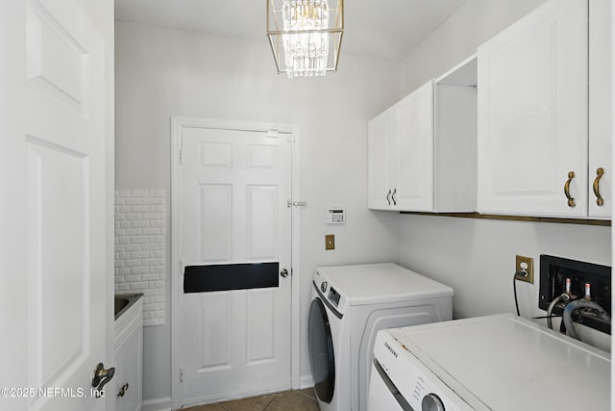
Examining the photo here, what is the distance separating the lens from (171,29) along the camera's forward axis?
2049mm

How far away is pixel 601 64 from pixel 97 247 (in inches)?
62.4

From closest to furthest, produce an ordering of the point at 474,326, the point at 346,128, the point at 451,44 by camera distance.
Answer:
the point at 474,326
the point at 451,44
the point at 346,128

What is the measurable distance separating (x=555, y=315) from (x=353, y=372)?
0.98 m

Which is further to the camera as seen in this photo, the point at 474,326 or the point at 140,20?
the point at 140,20

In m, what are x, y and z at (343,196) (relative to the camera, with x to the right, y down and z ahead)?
(0.29, -0.07, 2.38)

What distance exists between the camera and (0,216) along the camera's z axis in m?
0.53

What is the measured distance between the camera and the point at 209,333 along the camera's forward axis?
6.91ft

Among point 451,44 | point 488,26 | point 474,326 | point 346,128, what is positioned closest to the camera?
point 474,326

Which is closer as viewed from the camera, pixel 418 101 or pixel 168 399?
pixel 418 101

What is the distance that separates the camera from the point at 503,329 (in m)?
1.26

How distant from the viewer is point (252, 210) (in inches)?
86.1

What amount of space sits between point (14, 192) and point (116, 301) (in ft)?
4.99

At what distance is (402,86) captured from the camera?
251 cm

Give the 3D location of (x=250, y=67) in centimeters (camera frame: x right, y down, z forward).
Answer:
(-42, -102, 218)

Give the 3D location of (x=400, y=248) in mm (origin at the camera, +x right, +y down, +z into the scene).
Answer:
(787, 367, 2498)

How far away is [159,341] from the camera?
79.2 inches

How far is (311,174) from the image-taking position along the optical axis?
2312 millimetres

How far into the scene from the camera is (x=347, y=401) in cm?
158

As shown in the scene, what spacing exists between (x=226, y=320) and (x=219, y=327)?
2.7 inches

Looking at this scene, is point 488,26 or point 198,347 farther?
point 198,347

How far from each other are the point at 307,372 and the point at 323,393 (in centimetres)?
49

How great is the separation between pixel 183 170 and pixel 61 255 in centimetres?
138
